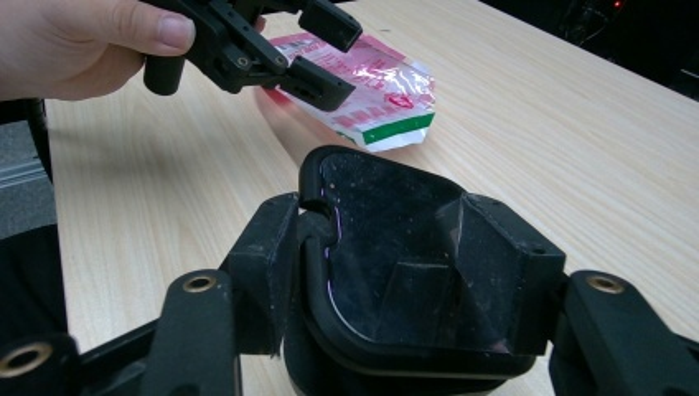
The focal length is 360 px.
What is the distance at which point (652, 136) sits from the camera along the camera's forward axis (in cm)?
34.4

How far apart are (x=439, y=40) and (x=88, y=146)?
1.326ft

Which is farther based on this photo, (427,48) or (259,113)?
(427,48)

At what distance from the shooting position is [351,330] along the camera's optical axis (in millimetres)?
86

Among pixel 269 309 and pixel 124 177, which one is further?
pixel 124 177

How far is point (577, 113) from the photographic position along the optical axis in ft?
1.190

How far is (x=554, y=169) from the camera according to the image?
11.78 inches

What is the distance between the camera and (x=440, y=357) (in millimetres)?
88

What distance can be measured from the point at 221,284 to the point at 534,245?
2.45 inches

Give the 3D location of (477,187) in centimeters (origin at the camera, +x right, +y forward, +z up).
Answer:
(10.0, 27.8, 0.8)

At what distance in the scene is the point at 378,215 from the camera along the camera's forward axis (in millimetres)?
125

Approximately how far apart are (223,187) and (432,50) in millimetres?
316

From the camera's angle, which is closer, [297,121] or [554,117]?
[297,121]

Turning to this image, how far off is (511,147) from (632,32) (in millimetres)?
1686

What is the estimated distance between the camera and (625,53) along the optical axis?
1.497 m

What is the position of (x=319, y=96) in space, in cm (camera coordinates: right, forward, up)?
(-1.7, 20.6, 5.8)

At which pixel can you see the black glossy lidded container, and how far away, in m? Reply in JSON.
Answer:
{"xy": [396, 254], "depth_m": 0.110}

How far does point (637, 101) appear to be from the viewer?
389mm
